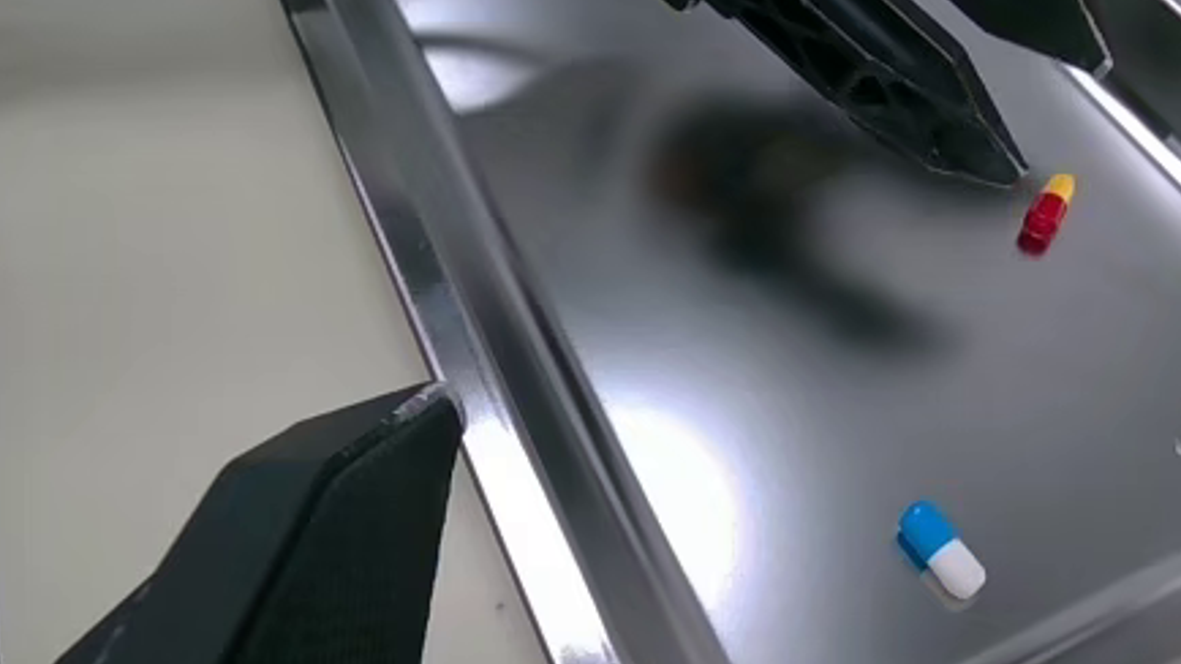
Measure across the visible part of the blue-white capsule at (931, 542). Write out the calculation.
Physical size ~ 2.0 cm
Edge pixels: (906, 509), (974, 598)
Apparent size = sqrt((974 - 906)**2 + (598 - 509)**2) = 112 px
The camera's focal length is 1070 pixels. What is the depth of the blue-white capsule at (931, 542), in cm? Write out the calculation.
Distance from the camera = focal length * physical size / apparent size = 1070 * 2.0 / 112 = 19.1 cm
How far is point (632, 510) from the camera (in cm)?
20.5
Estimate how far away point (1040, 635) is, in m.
0.20
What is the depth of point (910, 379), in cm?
22.6
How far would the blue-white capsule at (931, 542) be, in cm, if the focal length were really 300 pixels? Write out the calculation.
Distance from the camera = focal length * physical size / apparent size = 300 * 2.0 / 112 = 5.4 cm
